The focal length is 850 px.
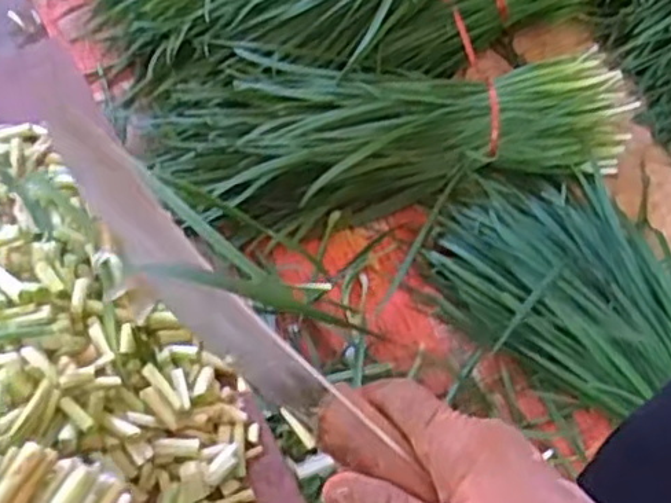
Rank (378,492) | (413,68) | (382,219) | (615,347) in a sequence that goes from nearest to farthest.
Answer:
(378,492) < (615,347) < (382,219) < (413,68)

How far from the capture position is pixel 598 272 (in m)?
0.842

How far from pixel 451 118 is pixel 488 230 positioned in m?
0.132

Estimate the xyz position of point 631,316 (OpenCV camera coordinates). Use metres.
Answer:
(0.283, 0.062, 0.812)

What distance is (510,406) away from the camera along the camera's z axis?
83.6cm

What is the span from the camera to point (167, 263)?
0.383 meters

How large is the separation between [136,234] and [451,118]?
601 millimetres

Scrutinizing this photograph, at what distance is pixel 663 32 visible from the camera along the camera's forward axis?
0.989m

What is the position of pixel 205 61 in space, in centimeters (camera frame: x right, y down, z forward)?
(-14.5, -21.3, 95.2)

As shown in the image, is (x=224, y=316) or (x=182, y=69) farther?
(x=182, y=69)

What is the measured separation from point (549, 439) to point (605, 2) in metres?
0.565

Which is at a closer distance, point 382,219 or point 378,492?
point 378,492

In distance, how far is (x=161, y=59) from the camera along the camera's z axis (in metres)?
0.981

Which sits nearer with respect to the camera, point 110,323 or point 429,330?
point 110,323

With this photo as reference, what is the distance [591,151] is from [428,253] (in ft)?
0.769

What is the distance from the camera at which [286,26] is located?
951 millimetres

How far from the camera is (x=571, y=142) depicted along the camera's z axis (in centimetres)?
93.6

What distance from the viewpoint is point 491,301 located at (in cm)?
86.2

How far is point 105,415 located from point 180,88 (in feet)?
1.810

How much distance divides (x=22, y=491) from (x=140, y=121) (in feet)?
2.220

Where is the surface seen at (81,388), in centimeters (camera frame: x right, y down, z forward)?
(-13.8, 7.4, 46.5)

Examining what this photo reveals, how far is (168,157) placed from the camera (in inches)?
36.77

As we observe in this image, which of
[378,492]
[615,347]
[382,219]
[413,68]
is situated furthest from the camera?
[413,68]
